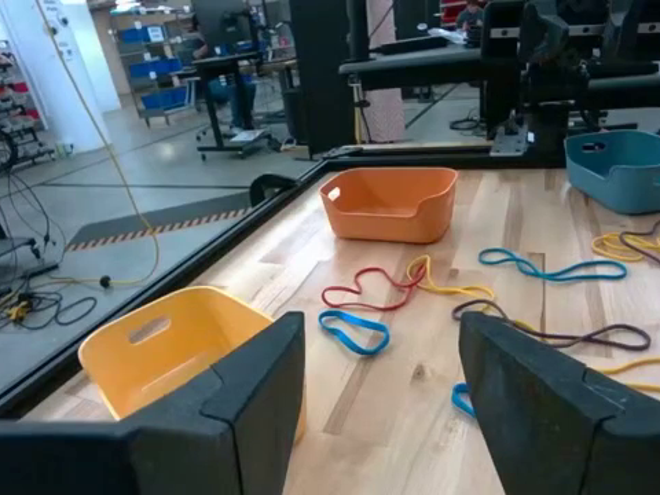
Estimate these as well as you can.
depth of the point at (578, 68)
0.596 metres.
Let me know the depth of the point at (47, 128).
The depth is 5.441 metres.
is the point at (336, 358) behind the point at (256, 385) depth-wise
Yes.
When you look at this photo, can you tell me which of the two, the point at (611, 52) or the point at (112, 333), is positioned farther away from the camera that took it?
I'd go with the point at (611, 52).
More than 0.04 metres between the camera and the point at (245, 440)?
Yes.
